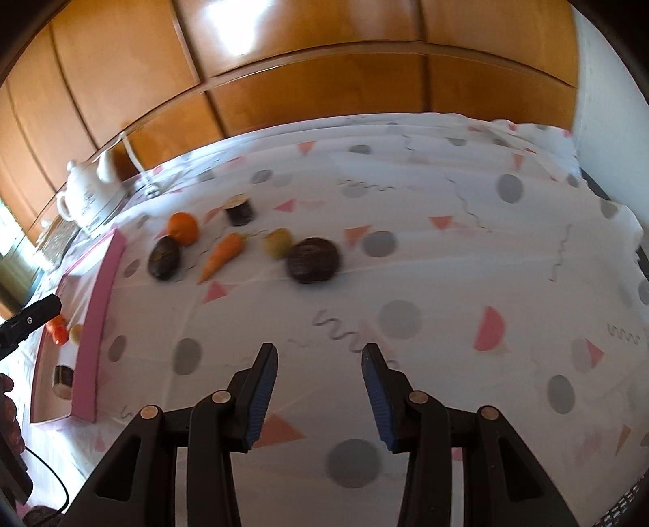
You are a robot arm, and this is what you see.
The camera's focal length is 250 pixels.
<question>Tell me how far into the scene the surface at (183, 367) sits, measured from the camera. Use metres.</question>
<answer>It's roughly 0.168 metres from the lens.</answer>
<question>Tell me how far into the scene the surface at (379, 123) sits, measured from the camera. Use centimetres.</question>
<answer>About 34.8 centimetres from the camera.</answer>
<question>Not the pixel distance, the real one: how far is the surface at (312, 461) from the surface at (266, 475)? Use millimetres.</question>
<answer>~30 millimetres</answer>
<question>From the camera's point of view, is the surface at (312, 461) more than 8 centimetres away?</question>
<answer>Yes</answer>
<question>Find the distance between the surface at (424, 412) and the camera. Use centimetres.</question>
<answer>6.6 centimetres, roughly.</answer>
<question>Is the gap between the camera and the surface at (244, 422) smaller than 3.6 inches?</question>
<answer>Yes</answer>
